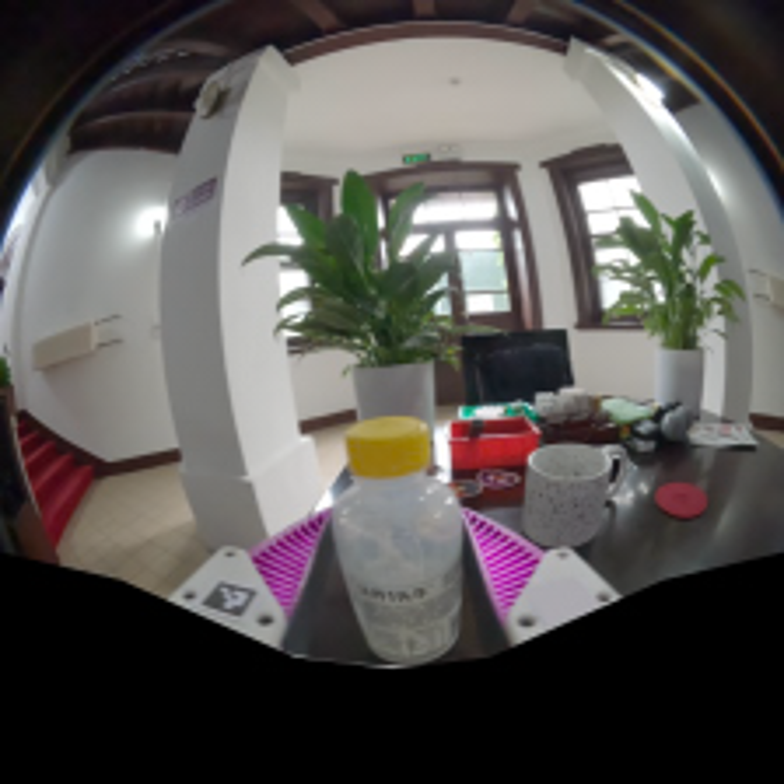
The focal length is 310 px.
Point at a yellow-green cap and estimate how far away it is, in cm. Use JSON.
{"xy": [386, 446], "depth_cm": 12.3}
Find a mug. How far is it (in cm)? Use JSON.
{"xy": [568, 484], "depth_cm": 22.1}
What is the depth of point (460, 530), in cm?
13.6
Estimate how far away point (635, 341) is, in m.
2.524
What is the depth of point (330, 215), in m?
3.132
